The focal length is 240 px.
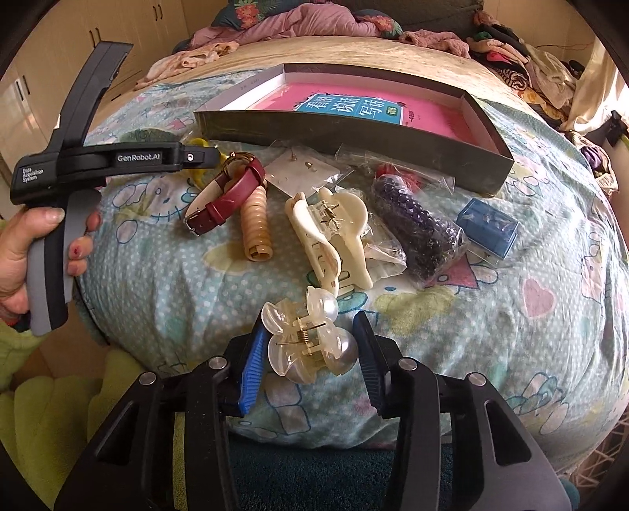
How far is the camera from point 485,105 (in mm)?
307

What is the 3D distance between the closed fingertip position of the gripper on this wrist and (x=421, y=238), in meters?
0.079

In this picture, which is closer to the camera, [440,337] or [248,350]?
[248,350]

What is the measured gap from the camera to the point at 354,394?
11.0cm

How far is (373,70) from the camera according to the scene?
0.278 metres

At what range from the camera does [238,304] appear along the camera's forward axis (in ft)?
0.440

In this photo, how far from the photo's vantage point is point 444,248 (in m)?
0.128

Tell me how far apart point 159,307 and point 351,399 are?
5.29 inches

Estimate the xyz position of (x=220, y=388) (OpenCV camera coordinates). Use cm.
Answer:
(-3.0, 4.3, 6.7)

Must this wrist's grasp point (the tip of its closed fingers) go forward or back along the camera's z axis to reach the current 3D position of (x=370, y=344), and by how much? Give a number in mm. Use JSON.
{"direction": "back", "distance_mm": 40}

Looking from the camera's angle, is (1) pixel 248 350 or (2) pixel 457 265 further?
(2) pixel 457 265

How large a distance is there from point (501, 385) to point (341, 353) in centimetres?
10.4

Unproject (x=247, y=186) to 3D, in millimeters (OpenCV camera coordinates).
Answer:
(-44, -49, 155)

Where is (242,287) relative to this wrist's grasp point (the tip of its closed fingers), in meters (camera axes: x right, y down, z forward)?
(-0.043, -0.019, 0.010)

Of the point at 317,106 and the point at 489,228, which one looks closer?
the point at 489,228

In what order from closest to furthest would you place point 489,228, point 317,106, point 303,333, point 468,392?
point 468,392, point 303,333, point 489,228, point 317,106

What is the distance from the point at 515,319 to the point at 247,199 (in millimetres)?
194

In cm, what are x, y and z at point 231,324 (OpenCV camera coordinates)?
(-4.6, 3.8, 12.9)

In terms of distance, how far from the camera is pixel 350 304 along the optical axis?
0.428 ft

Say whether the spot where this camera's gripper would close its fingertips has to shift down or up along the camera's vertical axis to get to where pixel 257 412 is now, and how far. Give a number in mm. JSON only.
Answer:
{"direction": "down", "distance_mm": 54}

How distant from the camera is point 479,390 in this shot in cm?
5.5

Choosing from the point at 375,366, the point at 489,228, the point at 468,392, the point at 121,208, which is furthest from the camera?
the point at 121,208

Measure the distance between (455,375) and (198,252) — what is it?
7.00 inches

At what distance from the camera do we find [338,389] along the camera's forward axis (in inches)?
4.39

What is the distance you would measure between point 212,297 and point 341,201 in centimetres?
9.5

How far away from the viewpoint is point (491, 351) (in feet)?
0.337
